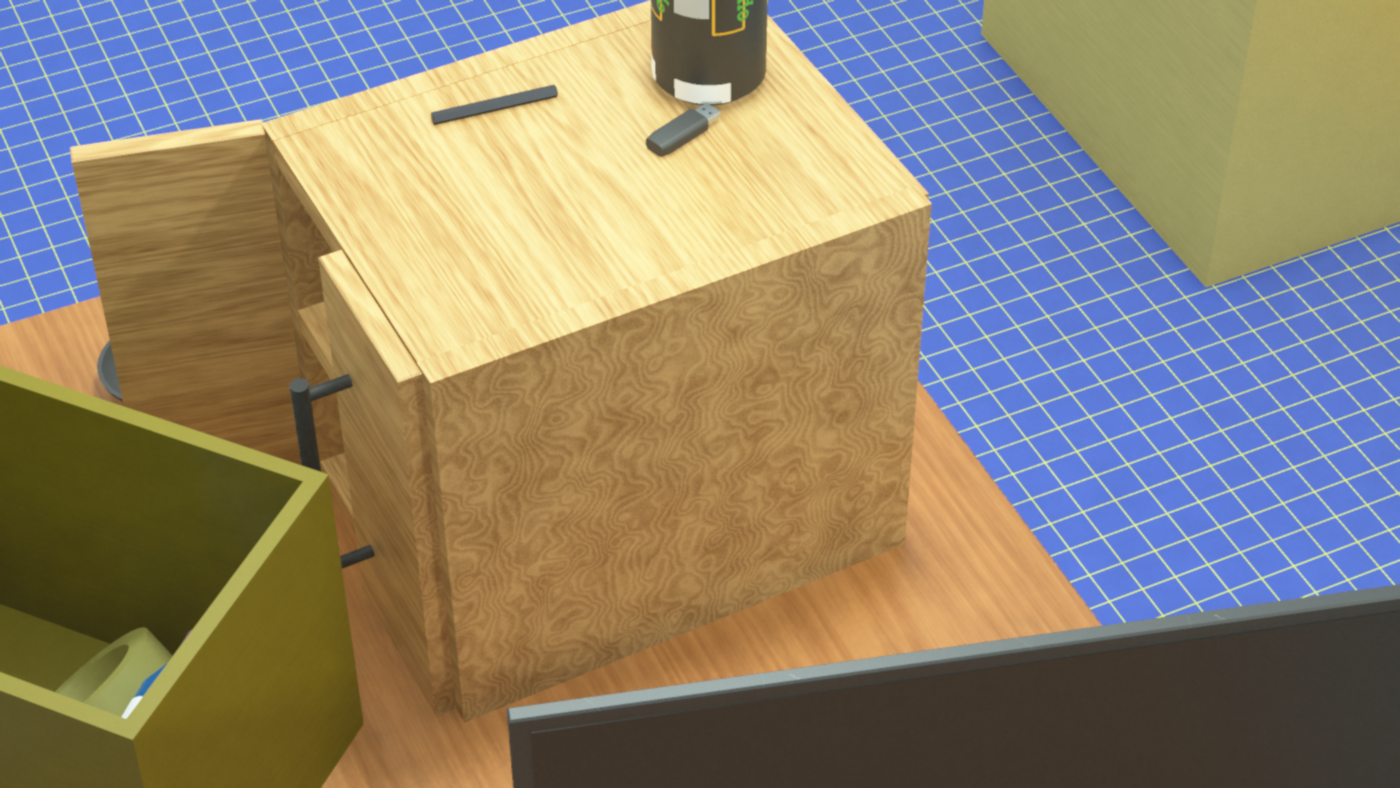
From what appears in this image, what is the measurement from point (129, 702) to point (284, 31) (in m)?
2.12

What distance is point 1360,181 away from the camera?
3.19m

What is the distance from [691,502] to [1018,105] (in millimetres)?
1927

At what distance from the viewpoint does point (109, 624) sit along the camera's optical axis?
1.67 meters

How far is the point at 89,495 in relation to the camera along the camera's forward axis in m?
1.58

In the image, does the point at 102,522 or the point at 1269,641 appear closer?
the point at 1269,641

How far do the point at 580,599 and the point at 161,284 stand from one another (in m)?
0.32

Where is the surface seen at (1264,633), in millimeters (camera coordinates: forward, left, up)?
(1171, -245, -104)

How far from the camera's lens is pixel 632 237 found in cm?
151.9

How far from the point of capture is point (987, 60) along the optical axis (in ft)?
11.51

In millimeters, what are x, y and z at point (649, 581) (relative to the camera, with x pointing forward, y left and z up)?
(1639, 31, -114)

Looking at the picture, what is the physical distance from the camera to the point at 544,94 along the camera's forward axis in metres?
1.60

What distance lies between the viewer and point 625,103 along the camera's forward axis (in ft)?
5.26

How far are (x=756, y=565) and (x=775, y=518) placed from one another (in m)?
0.04

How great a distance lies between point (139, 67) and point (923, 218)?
2.16 metres

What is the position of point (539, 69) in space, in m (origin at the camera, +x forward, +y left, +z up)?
(1.628, 0.097, 0.195)

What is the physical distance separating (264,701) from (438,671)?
0.15m

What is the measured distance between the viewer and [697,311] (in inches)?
59.13

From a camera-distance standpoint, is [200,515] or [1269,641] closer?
[1269,641]

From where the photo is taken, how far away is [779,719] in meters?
1.15
